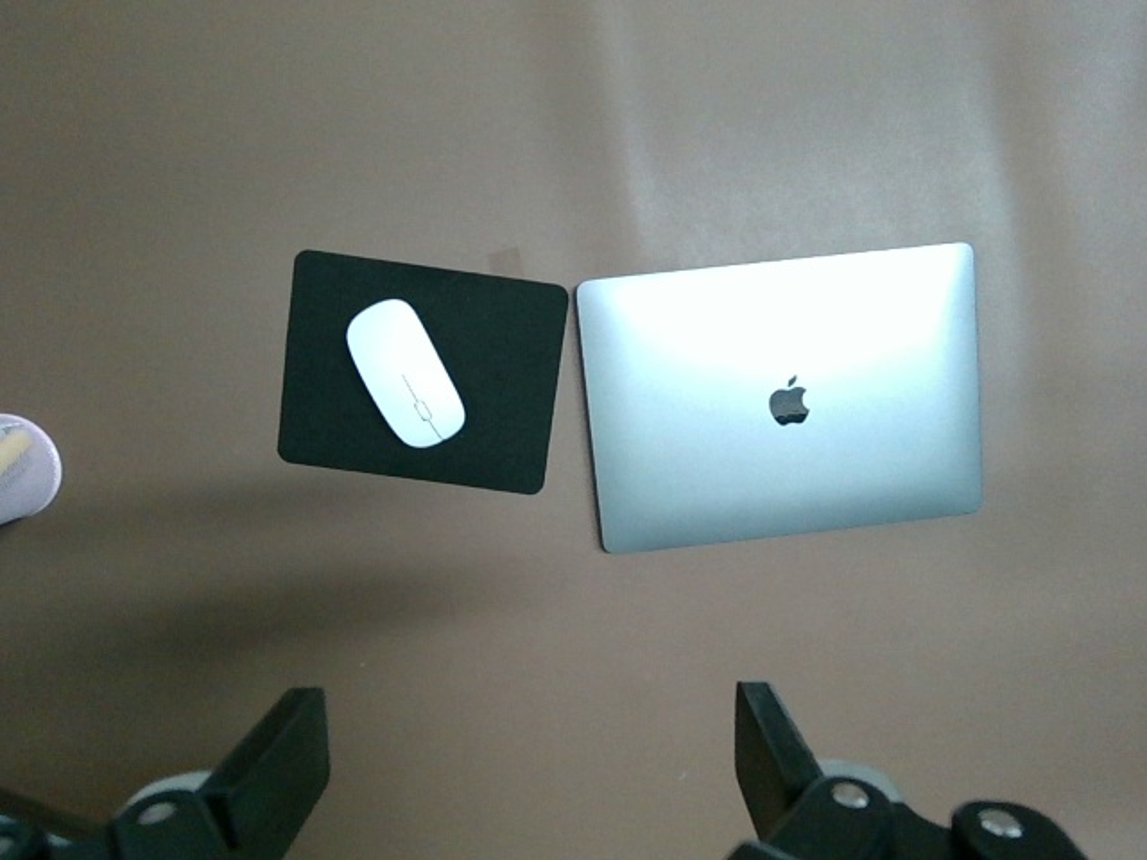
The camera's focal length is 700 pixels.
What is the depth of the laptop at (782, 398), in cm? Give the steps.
Physical size ≈ 30.2 cm
Edges: (589, 417), (978, 379)
Size in pixels = sqrt((978 - 589)^2 + (417 - 379)^2) = 391 px
Depth = focal length * physical size / size in pixels = 700 * 30.2 / 391 = 54.1 cm
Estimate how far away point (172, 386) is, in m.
0.53
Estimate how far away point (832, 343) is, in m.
0.53
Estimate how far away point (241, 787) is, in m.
0.11
